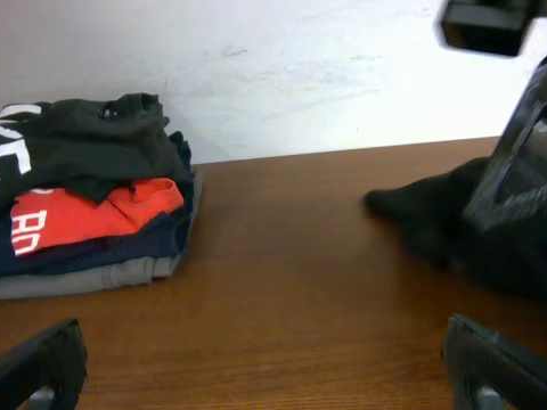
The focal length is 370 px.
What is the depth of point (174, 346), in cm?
30.3
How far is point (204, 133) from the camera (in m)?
0.603
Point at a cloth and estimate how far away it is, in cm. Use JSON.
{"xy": [81, 146], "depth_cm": 37.8}
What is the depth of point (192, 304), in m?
0.343
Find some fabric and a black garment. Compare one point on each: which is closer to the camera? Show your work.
Fabric: pixel (58, 218), depth ≈ 35.8 cm
Black garment: pixel (545, 268), depth ≈ 32.0 cm
Depths: 32.0 < 35.8
Closer to the camera: black garment
